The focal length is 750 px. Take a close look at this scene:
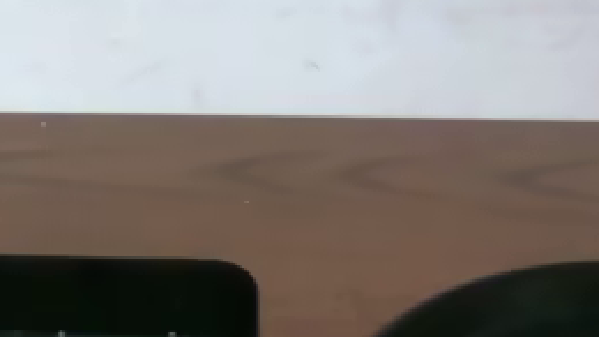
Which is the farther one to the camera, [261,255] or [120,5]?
[120,5]

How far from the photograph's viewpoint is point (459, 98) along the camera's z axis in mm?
609

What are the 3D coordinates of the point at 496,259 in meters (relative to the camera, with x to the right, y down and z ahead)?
(0.109, 0.053, 0.442)

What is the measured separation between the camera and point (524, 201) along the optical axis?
505 mm

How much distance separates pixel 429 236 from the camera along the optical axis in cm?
46.1

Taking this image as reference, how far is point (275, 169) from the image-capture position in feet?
1.73

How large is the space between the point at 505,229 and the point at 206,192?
18.7 cm

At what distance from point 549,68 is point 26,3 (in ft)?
1.29

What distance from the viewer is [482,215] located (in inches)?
19.18

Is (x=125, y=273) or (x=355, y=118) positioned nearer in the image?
(x=125, y=273)

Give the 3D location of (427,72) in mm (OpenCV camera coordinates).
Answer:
(93, -70, 598)

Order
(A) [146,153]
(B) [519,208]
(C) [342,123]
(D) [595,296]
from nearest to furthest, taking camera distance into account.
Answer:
1. (D) [595,296]
2. (B) [519,208]
3. (A) [146,153]
4. (C) [342,123]

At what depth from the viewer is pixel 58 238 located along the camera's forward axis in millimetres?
432

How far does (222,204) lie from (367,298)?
0.12 meters

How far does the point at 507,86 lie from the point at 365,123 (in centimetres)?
11.0

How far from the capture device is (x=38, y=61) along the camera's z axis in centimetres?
56.9

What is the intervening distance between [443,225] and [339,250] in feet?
0.24

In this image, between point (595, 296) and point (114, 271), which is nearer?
point (114, 271)

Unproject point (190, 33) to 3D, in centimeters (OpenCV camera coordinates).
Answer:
(-8.4, -10.0, 57.0)

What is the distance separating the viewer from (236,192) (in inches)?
19.45

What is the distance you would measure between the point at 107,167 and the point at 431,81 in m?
0.26

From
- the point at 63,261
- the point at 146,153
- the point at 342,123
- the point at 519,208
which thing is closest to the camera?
the point at 63,261

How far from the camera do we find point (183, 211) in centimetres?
46.9
